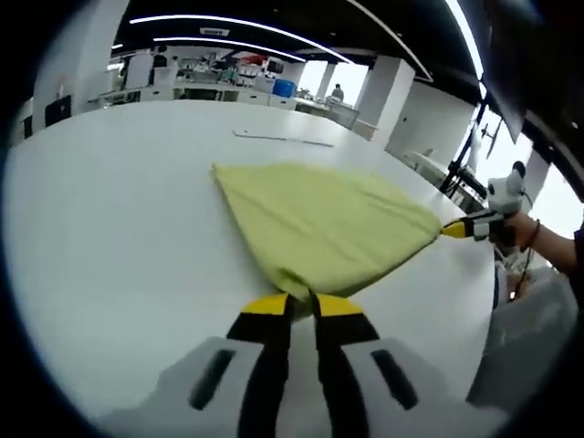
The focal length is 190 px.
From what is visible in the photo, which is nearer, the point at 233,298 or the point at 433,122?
the point at 233,298

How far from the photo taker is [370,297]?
15.4 centimetres

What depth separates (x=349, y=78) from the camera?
15.795 feet

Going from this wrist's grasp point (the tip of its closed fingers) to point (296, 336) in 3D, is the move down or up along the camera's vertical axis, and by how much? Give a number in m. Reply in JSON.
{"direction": "down", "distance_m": 0.030}

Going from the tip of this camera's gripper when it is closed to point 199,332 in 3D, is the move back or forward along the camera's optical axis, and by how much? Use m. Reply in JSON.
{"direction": "back", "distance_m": 0.033}

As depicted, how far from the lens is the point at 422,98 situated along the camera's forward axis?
3758 mm

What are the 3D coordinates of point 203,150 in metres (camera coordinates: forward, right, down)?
(0.289, -0.165, -0.111)

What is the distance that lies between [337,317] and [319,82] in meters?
7.30

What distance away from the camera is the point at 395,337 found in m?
0.12

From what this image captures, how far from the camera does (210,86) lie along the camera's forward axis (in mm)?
1836

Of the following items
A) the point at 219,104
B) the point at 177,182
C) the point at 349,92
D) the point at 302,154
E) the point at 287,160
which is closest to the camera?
the point at 177,182

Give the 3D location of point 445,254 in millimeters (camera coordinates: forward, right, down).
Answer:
(258, 252, 68)

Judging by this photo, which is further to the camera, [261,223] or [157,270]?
[261,223]

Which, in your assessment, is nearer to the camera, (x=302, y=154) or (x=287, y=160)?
(x=287, y=160)

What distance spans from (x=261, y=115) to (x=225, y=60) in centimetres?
585.9

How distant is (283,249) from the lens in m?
0.16

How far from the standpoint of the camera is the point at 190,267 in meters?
0.13

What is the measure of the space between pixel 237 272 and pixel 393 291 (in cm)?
14.8

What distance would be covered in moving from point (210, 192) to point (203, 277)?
0.369 ft

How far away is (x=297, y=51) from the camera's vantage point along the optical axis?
5.27m

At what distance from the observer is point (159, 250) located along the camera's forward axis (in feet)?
0.41

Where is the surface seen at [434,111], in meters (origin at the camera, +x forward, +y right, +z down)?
(3.592, 3.539, -2.708)

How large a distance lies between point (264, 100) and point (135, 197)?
7.822 feet

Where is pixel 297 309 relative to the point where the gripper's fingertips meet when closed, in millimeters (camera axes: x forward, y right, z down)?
(-3, 1, 15)

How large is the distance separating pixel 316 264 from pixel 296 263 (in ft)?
0.06

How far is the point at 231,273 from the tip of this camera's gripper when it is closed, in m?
0.05

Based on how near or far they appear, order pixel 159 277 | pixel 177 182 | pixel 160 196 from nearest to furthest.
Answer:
pixel 159 277 < pixel 160 196 < pixel 177 182
